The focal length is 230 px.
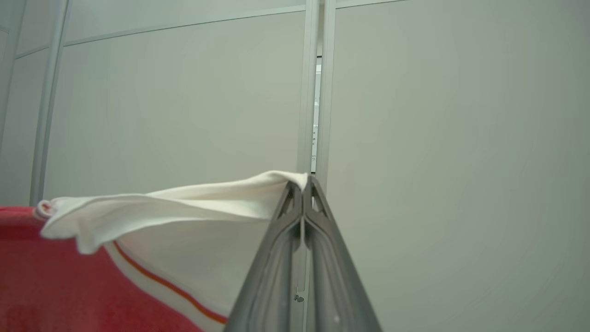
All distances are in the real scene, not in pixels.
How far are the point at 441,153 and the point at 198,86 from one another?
0.64 metres

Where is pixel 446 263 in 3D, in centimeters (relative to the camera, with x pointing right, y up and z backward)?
(33.0, -21.3, -48.2)

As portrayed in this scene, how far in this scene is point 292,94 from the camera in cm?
57.3

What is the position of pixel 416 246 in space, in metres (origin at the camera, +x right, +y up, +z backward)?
(0.270, -0.180, -0.497)

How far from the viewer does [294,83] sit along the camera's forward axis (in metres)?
0.57

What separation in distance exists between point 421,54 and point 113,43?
0.91 meters

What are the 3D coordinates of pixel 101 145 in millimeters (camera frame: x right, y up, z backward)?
(-616, 61, -707)

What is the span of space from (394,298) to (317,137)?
0.41 metres

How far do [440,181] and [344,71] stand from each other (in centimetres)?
33.3

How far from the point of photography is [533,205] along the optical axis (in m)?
0.44

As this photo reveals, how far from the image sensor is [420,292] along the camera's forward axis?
49.6 centimetres

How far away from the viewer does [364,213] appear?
20.71 inches

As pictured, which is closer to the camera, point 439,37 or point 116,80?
point 439,37

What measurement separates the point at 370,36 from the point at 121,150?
30.56 inches

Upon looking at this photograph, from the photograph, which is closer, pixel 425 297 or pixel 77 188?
pixel 425 297

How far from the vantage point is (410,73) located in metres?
0.51

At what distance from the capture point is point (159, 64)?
66.3 cm

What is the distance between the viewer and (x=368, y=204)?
524mm

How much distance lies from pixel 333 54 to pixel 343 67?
1.63 inches

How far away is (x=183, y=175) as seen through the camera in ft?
2.09
